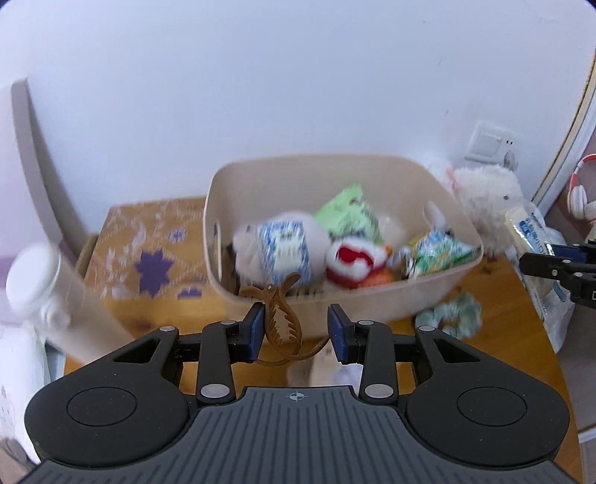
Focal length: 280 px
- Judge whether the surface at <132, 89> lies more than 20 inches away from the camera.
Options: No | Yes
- No
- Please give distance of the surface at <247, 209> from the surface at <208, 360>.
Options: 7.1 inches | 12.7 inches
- 12.7 inches
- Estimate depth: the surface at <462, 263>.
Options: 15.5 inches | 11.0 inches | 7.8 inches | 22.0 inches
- 11.0 inches
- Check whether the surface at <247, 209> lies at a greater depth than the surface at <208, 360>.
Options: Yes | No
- Yes
